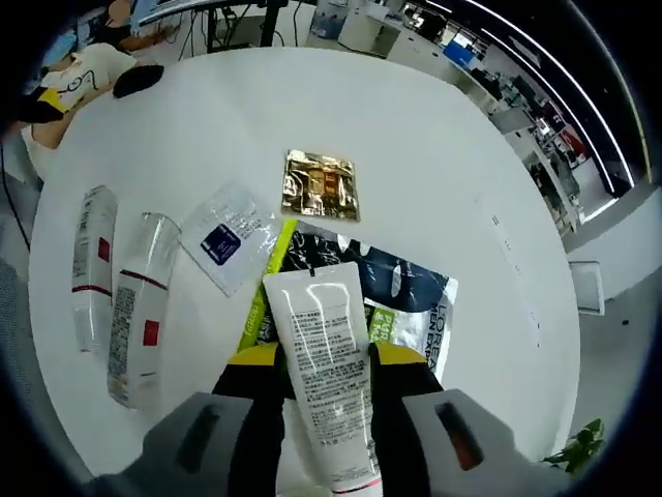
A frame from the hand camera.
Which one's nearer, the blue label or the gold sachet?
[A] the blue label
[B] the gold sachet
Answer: [A] the blue label
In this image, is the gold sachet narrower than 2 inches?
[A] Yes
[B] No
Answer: [B] No
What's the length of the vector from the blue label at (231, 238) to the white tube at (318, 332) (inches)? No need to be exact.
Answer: 3 inches.
